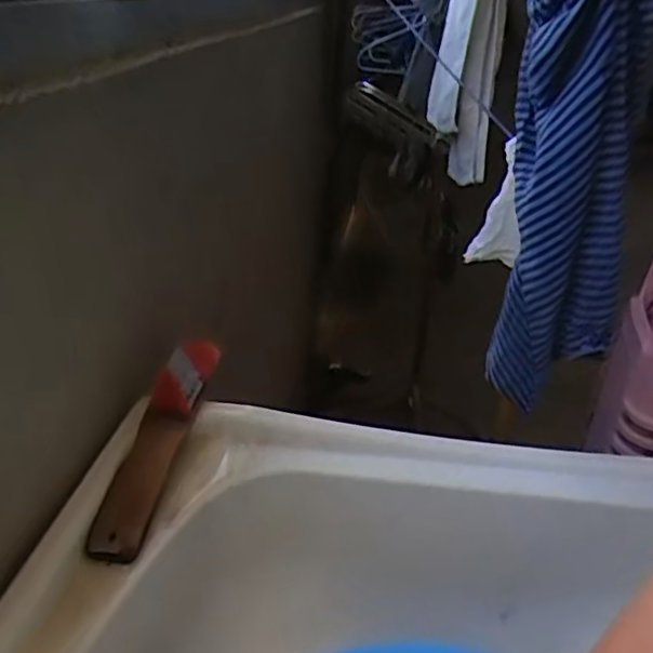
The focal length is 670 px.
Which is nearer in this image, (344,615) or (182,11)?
(344,615)

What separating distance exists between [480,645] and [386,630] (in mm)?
84

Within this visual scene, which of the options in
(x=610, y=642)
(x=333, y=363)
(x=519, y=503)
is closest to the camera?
(x=610, y=642)

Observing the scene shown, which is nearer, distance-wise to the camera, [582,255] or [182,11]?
[582,255]

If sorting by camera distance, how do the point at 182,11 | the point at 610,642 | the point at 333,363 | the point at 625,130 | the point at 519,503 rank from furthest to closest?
the point at 333,363
the point at 182,11
the point at 519,503
the point at 625,130
the point at 610,642

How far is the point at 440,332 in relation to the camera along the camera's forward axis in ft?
6.053

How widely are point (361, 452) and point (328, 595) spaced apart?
13.2cm

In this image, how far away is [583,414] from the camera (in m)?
1.841

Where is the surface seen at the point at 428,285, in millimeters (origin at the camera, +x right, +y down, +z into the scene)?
(269, -107, 1763)

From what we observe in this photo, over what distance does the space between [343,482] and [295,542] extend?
0.070 m

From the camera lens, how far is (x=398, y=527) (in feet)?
1.885

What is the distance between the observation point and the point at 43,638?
412 millimetres

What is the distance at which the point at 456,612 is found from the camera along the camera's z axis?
1.954 feet

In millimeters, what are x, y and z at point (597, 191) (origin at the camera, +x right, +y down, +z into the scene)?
(203, -101, 502)

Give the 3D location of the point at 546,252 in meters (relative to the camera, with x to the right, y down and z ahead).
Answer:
(0.172, -0.058, 0.524)

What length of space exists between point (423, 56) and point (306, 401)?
121.3 centimetres

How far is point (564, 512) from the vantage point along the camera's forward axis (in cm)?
55.0

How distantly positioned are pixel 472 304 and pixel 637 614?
147.0 centimetres

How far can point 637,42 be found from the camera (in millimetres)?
468

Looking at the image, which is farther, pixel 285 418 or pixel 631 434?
pixel 631 434

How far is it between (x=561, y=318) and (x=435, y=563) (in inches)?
9.39

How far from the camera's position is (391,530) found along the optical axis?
0.575m

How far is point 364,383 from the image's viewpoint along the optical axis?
7.175 feet
